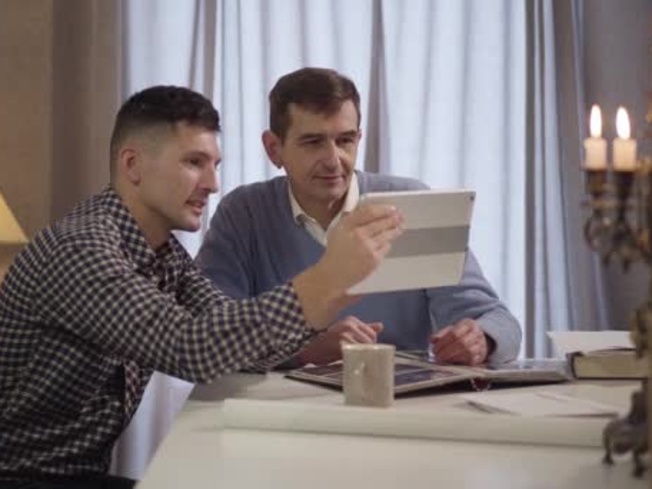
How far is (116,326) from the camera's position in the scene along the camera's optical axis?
5.72ft

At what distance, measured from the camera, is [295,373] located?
1.99 m

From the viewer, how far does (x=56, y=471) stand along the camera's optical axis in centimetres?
188

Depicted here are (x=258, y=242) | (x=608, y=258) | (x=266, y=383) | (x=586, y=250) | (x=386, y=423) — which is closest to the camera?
(x=608, y=258)

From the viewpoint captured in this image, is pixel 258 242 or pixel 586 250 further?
pixel 586 250

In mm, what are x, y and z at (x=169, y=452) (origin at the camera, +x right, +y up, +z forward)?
(-182, -242, 1426)

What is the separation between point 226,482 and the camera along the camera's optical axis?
1.26 meters

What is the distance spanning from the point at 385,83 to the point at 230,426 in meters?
2.05

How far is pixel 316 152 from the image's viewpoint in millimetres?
2477

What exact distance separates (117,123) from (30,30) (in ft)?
4.59

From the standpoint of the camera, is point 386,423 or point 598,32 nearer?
point 386,423

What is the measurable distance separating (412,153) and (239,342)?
1.83 m

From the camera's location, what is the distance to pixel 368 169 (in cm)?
345

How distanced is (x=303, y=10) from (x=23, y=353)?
1.78 m

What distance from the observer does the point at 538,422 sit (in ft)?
4.77

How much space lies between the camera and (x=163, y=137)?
6.78 ft

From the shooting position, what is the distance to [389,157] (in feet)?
11.4

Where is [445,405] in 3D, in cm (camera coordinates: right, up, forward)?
(16, -22, 170)

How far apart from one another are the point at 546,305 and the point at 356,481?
2245 millimetres

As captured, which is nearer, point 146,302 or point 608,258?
point 608,258

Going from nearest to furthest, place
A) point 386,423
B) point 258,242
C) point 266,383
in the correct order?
point 386,423, point 266,383, point 258,242

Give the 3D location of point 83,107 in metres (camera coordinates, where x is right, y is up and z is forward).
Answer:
(-0.68, 0.38, 3.43)

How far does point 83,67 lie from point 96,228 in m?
1.65
